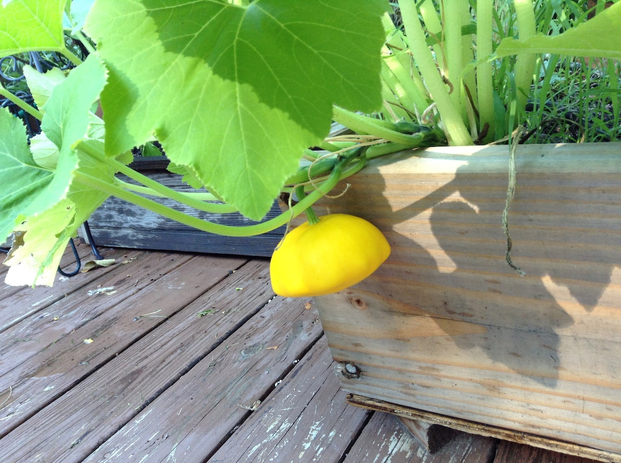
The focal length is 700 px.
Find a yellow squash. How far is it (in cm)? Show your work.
Pixel: (326, 256)
Opposite edges: (270, 276), (382, 236)
Span in the image = sqrt((382 - 270)**2 + (276 - 236)**2) = 119 px
Real span ~ 10.4 cm
Depth = focal length * real span / span in the image = 700 * 10.4 / 119 = 61.2 cm
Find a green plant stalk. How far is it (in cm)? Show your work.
Pixel: (208, 224)
Opposite edges: (77, 180), (363, 162)
Span in the image = sqrt((363 - 77)**2 + (180 - 162)**2) = 287 px
Real span ~ 24.7 cm
Depth = focal length * real span / span in the image = 700 * 24.7 / 287 = 60.2 cm
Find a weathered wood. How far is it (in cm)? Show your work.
Pixel: (428, 434)
Opposite edges: (398, 419), (449, 441)
Span in the image = sqrt((449 - 398)**2 + (441 - 419)**2) = 56 px
Real span ~ 6.0 cm
Depth = focal length * real span / span in the image = 700 * 6.0 / 56 = 75.0 cm
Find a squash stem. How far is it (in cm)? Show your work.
Pixel: (308, 210)
Opposite edges: (297, 186), (314, 224)
Span in the image = sqrt((314 - 297)**2 + (224 - 186)**2) = 42 px
Real span ~ 3.8 cm
Depth = focal length * real span / span in the image = 700 * 3.8 / 42 = 63.3 cm
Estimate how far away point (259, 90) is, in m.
0.497
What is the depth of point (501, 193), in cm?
57.1
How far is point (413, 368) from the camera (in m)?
0.727
